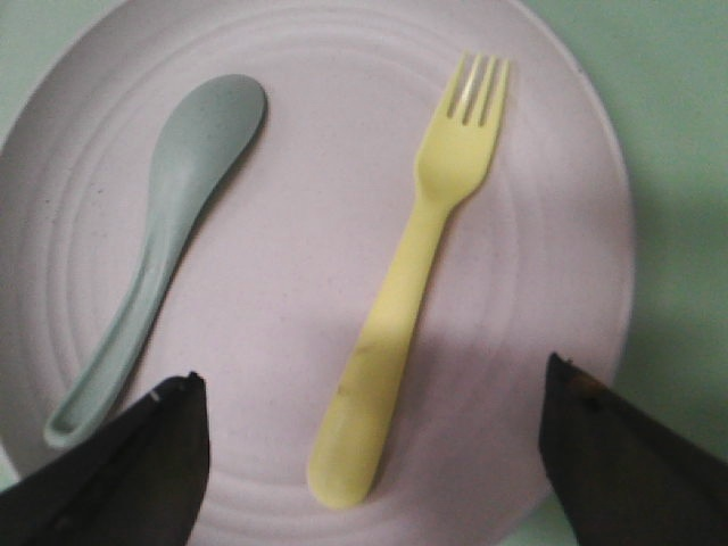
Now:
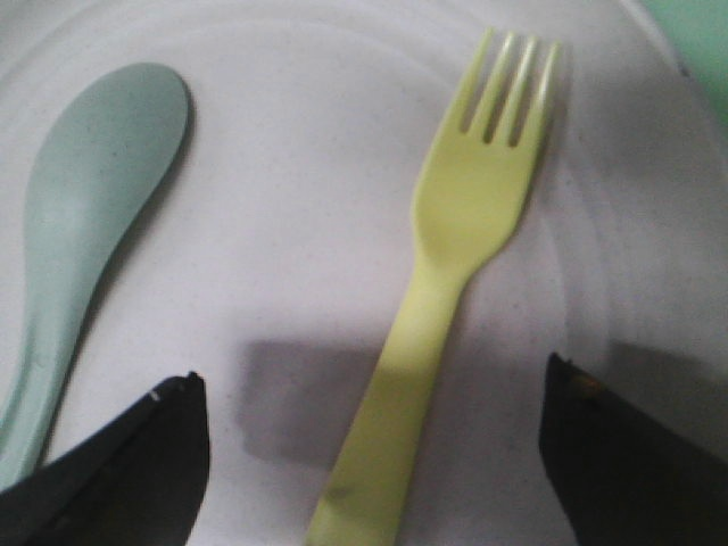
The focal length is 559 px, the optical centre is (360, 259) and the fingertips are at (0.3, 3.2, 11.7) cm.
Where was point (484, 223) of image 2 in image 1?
[462, 173]
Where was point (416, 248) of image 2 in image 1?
[417, 190]
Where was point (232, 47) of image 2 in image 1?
[295, 65]
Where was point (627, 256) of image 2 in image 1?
[556, 198]
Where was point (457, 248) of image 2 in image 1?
[444, 190]
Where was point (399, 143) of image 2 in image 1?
[407, 127]
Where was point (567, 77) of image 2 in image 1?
[516, 83]
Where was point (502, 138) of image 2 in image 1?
[474, 121]
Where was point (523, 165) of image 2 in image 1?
[488, 138]
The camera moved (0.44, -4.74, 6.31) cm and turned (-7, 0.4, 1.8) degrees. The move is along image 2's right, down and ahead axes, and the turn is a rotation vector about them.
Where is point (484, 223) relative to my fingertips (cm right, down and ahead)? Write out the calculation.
In image 1: (462, 173)
Lens distortion: small
Corrected for the turn = (462, 173) rotated by (7, -0.4, -1.8) degrees = (457, 98)
Shift in y = 98 - 223 = -125 px
Pixels from centre = 98 - 259 = -161 px
Depth = (focal length * move down - pixels from centre * move ahead) / shift = (559 * (-4.74) - (-161) * 6.31) / (-125) = (-2649.66 - (-1015.91)) / (-125) = -1633.75 / (-125) = 13.1 cm
Right of the camera = (x - centre x) * depth / focal length = (484 - 360) * 13.1 / 559 = 2.9 cm
Down from the camera = (y - centre y) * depth / focal length = (223 - 259) * 13.1 / 559 = -0.8 cm
Offset = (right, down, depth) - fingertips = (2.9, -0.8, 13.1) - (0.3, 3.2, 11.7) = (2.6, -4.0, 1.4) cm
If I closed now, would that point be between the fingertips? no
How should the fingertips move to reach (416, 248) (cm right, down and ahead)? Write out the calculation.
In image 1: (417, 190)
Lens distortion: small
Corrected for the turn = (417, 190) rotated by (7, -0.4, -1.8) degrees = (411, 118)
Shift in y = 118 - 248 = -130 px
Pixels from centre = 118 - 259 = -141 px
Depth = (focal length * move down - pixels from centre * move ahead) / shift = (559 * (-4.74) - (-141) * 6.31) / (-130) = (-2649.66 - (-889.71)) / (-130) = -1759.95 / (-130) = 13.5 cm
Right of the camera = (x - centre x) * depth / focal length = (416 - 360) * 13.5 / 559 = 1.4 cm
Down from the camera = (y - centre y) * depth / focal length = (248 - 259) * 13.5 / 559 = -0.3 cm
Offset = (right, down, depth) - fingertips = (1.4, -0.3, 13.5) - (0.3, 3.2, 11.7) = (1.1, -3.5, 1.8) cm
If I closed now, would that point be between the fingertips? no
